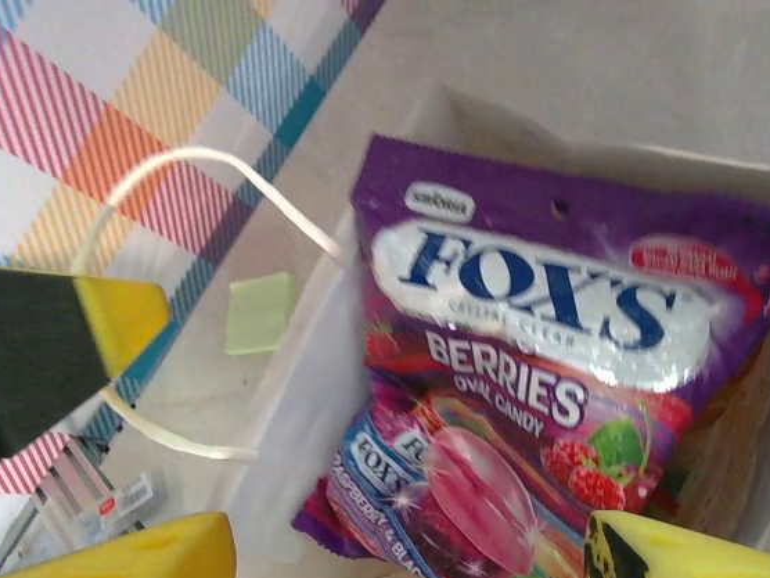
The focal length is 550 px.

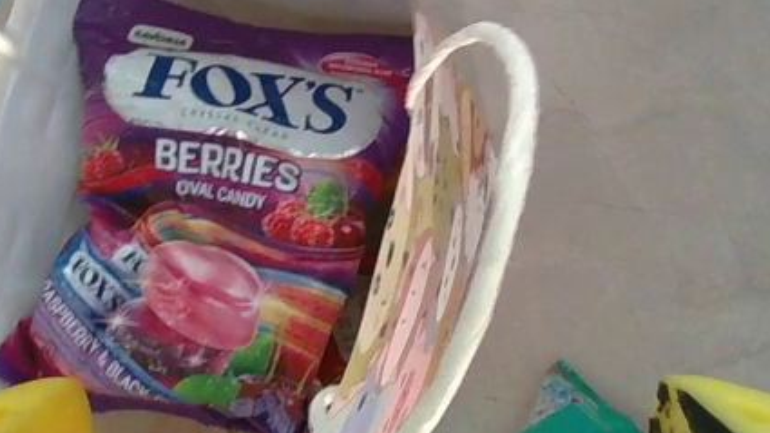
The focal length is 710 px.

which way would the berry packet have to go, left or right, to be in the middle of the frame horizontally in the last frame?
Right
